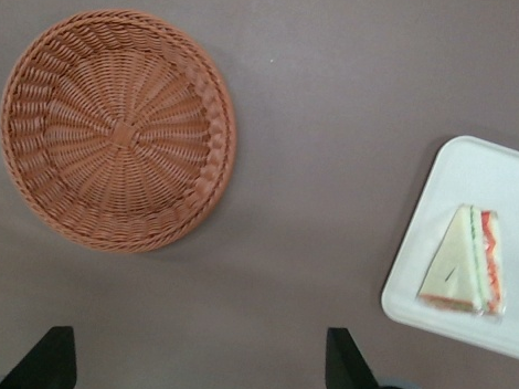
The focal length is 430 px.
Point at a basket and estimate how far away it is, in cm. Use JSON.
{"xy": [118, 122], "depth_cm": 56.2}
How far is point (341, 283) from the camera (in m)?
0.597
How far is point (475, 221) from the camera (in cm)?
56.7
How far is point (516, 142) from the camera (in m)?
0.551
